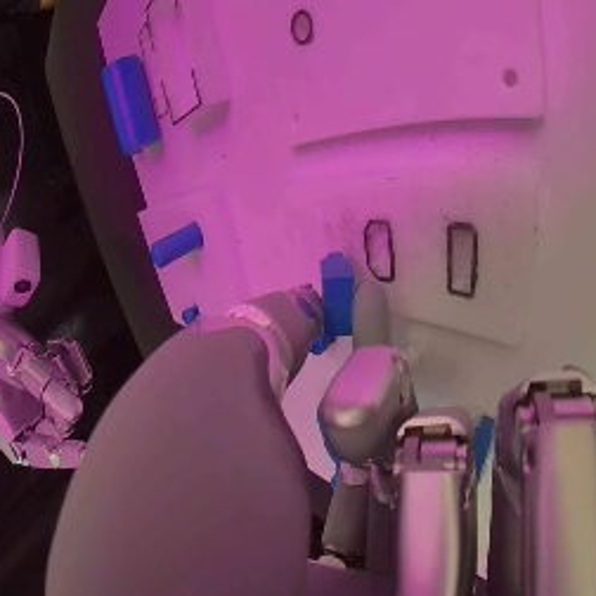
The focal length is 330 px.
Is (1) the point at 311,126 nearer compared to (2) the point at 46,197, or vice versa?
(1) the point at 311,126

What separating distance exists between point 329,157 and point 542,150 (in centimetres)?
9.2

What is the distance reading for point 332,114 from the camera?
134mm

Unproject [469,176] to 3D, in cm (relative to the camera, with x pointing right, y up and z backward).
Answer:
(6.1, 3.8, -10.6)

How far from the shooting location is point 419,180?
119 millimetres

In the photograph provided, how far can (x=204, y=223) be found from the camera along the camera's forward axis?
228 mm

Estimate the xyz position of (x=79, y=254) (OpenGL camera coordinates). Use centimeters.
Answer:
(-61.6, 12.4, -80.1)

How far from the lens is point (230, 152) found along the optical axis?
198 millimetres

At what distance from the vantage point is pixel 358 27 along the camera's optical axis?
0.11m

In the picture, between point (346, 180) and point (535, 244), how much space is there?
0.08 meters

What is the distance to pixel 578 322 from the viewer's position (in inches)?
3.73

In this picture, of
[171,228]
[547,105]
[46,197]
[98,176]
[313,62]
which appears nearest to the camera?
[547,105]

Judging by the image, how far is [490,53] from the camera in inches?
3.36

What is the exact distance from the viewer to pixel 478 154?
105 millimetres

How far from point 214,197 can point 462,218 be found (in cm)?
15.9

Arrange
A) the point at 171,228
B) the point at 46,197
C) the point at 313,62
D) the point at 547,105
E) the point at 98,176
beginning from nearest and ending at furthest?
1. the point at 547,105
2. the point at 313,62
3. the point at 171,228
4. the point at 98,176
5. the point at 46,197

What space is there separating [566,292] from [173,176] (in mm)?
270

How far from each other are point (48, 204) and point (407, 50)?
0.95 m

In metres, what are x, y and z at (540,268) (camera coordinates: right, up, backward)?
(0.090, 0.013, -0.101)

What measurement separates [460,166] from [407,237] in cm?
3.2

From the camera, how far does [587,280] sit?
0.291 ft

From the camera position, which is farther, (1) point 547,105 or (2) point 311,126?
(2) point 311,126

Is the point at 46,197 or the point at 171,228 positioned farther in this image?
the point at 46,197
